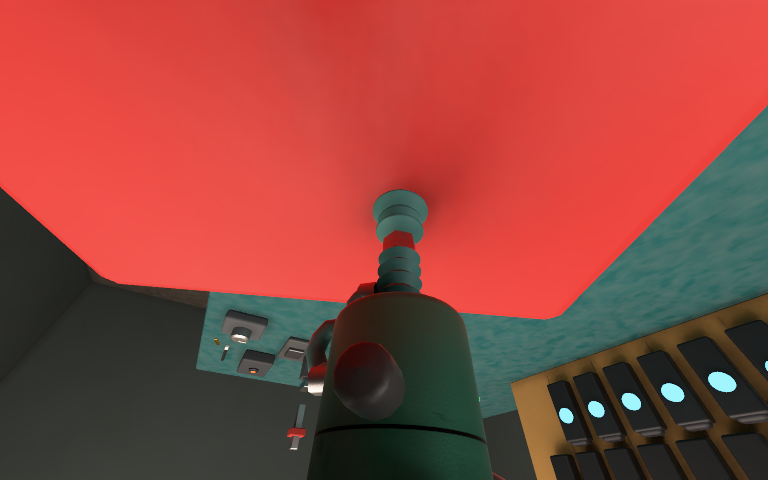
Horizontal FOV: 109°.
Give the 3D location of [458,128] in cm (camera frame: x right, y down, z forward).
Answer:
(2.6, -3.9, 9.6)

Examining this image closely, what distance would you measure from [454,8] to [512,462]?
3.107m

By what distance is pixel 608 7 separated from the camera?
0.072m

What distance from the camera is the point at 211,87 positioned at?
0.092 m

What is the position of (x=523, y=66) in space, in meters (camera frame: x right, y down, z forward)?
(0.042, -0.052, 0.082)

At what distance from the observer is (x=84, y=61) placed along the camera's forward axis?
3.52 inches

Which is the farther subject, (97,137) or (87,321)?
(87,321)

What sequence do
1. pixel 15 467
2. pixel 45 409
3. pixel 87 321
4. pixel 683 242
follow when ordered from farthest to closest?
pixel 87 321, pixel 45 409, pixel 15 467, pixel 683 242

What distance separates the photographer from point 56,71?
0.092m

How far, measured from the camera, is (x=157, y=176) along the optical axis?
12.0cm

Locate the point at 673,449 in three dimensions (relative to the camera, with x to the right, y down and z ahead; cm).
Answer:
(86.9, 62.9, 82.7)

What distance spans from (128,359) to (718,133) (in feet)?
9.416

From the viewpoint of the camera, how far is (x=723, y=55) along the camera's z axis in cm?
7.7

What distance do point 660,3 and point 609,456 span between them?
4.350 ft

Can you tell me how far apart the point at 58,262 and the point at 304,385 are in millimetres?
1935

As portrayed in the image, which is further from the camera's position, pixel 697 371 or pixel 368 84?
pixel 697 371

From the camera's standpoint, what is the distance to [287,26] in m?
0.079

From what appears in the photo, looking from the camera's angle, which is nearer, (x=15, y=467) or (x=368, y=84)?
(x=368, y=84)

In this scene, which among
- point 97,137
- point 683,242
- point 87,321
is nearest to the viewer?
point 97,137

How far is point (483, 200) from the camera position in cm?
11.7

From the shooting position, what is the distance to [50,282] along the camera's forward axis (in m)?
1.727

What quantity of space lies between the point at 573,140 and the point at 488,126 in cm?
3.1

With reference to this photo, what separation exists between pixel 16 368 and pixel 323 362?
113.92 inches
